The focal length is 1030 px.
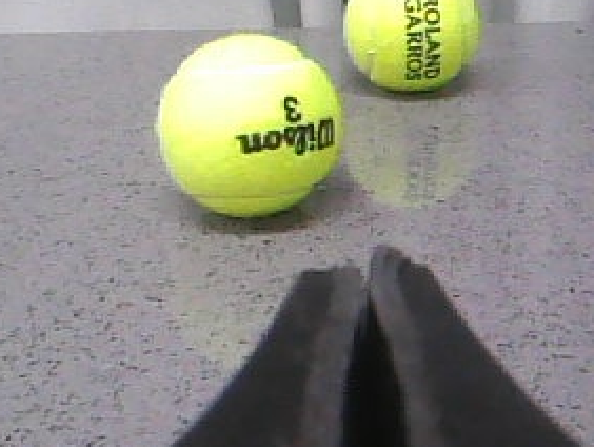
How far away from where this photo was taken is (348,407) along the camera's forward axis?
95mm

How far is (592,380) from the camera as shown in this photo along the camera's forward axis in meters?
0.294

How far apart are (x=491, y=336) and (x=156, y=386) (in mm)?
100

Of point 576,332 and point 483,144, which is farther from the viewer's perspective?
point 483,144

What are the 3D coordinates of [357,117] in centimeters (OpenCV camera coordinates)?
(2.9, -5.1, 49.9)

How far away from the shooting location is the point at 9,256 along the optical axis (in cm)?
38.0

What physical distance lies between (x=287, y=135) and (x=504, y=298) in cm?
9.4

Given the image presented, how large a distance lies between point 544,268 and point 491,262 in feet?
0.059

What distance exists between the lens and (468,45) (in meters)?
0.509

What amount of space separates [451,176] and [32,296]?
0.572 feet

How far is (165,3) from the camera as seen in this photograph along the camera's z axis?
0.655 metres

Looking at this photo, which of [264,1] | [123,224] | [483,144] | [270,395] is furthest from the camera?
[264,1]

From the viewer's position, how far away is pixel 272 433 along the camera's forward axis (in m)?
0.084

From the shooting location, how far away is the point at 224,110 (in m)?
0.363

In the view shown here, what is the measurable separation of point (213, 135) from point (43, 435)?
0.121m

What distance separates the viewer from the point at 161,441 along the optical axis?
28.0cm

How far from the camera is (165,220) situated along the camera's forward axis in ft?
1.318

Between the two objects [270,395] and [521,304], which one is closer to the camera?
[270,395]

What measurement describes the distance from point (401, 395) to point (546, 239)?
293mm

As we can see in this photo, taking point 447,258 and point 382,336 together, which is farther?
point 447,258

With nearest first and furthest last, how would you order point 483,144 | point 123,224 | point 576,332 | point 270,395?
point 270,395
point 576,332
point 123,224
point 483,144

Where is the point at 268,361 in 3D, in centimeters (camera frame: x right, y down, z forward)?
(-0.3, 1.3, 9.9)

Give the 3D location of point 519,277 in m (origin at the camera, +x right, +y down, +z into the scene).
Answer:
(0.075, 0.018, 0.349)
